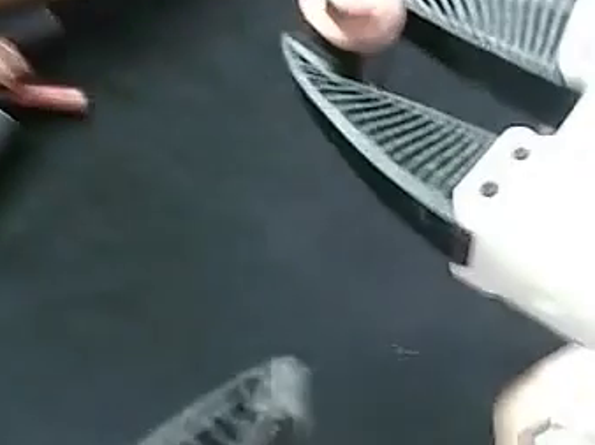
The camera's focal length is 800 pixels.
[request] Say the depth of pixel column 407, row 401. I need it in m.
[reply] 0.322m
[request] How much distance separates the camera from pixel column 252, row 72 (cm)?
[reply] 34.5cm
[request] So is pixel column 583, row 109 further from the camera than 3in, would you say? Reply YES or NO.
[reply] YES
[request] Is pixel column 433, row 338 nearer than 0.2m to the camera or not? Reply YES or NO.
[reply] NO
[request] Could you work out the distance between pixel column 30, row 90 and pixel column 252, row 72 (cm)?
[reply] 8.8cm
